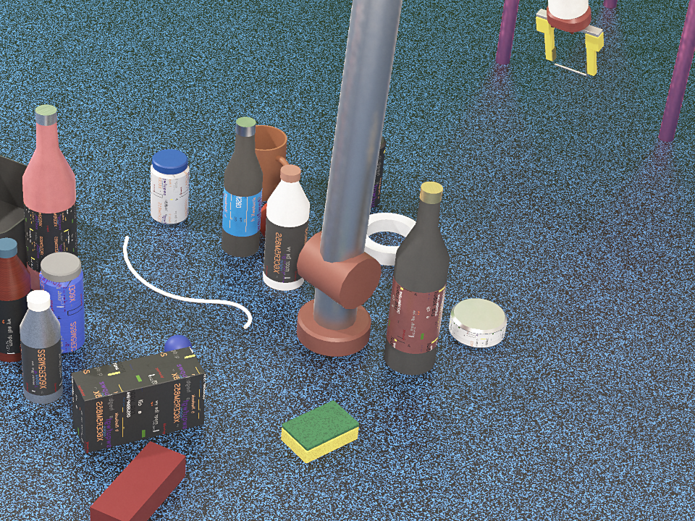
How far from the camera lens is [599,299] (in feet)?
7.94

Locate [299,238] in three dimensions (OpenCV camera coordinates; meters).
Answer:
(-0.073, -0.033, 2.325)

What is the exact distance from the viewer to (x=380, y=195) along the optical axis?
8.469 ft

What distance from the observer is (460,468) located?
6.835 ft

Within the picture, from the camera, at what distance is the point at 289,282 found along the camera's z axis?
2.37 metres

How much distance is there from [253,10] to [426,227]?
3.801ft

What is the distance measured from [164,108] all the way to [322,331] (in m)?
0.72

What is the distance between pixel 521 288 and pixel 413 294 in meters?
0.33

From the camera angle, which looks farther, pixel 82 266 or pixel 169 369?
pixel 82 266

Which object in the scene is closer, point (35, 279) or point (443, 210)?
point (35, 279)

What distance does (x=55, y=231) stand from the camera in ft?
7.39

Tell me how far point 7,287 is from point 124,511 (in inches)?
15.19

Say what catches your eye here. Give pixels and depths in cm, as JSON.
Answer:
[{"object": "box", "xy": [137, 399], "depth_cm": 203.4}, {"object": "sponge", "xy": [319, 431], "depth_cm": 207.7}]

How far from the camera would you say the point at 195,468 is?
2044 millimetres

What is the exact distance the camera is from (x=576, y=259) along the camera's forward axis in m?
2.50

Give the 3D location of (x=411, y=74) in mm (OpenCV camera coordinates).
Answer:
(123, -357, 2961)

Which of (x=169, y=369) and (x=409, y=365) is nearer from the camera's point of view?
(x=169, y=369)

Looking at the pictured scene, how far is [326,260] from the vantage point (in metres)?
2.19
